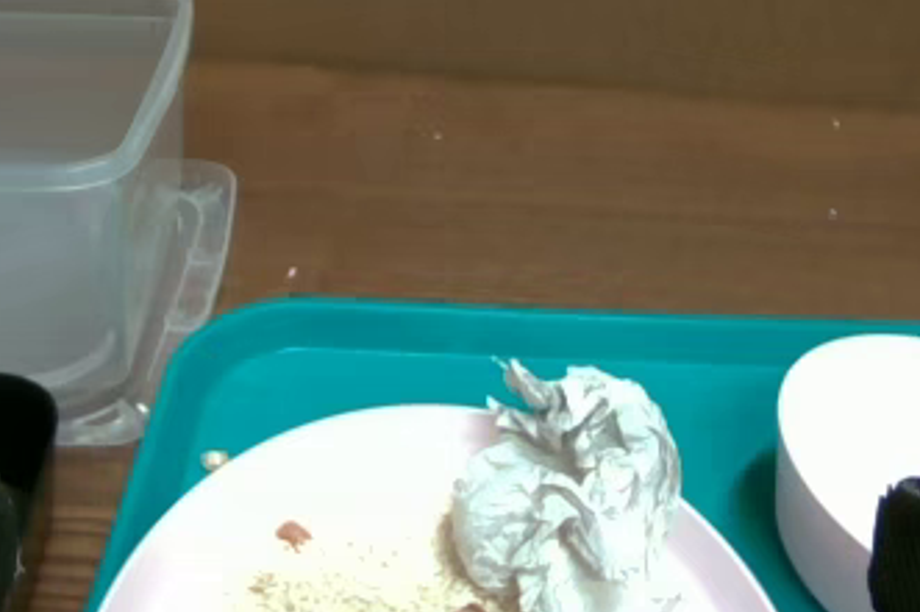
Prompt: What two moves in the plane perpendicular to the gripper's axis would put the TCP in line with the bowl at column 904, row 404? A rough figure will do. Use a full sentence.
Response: The sideways and vertical offset from the gripper's axis to the bowl at column 904, row 404 is 6 inches to the right and 5 inches down.

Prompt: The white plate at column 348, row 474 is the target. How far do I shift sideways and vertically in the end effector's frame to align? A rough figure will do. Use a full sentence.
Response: In the gripper frame, pointing the fingers straight at the white plate at column 348, row 474 calls for a shift of 1 inch to the left and 6 inches down.

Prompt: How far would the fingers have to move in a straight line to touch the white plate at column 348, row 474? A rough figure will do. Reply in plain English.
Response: Straight-line range from the fingertips to the white plate at column 348, row 474: 8 inches.

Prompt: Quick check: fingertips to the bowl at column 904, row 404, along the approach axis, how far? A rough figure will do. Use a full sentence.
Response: The remaining forward travel before the fingers are even with the bowl at column 904, row 404 is 7 inches.

